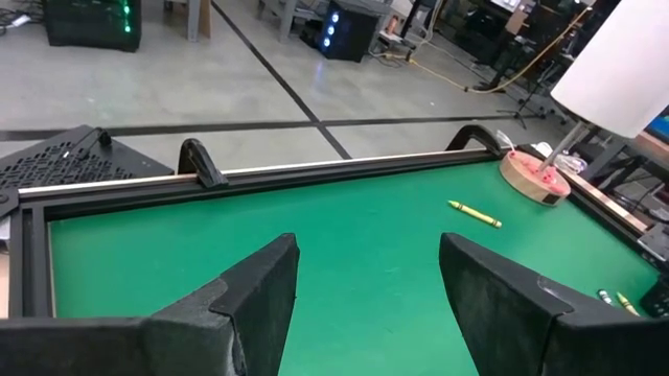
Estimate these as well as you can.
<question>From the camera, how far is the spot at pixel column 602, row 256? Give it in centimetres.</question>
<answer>The depth is 53.2 centimetres.</answer>
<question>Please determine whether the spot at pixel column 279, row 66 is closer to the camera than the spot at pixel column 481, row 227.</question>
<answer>no</answer>
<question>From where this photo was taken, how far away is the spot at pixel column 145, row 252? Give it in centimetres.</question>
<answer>Close to 26.6 centimetres.</answer>
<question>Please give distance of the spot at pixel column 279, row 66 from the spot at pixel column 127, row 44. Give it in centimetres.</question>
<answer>Looks like 70.2 centimetres.</answer>
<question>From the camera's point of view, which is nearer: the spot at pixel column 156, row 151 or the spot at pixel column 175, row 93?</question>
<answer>Closer: the spot at pixel column 156, row 151</answer>
